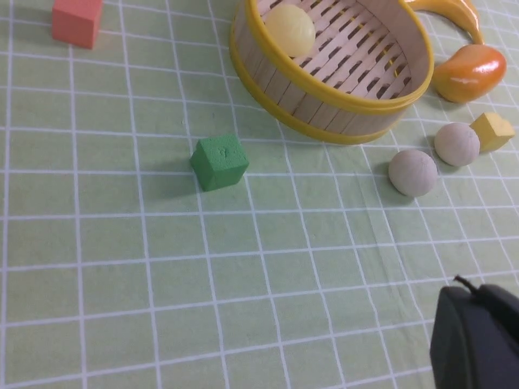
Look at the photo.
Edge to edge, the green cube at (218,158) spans 1.9 inches.
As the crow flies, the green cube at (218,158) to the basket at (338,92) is 5.3 inches.
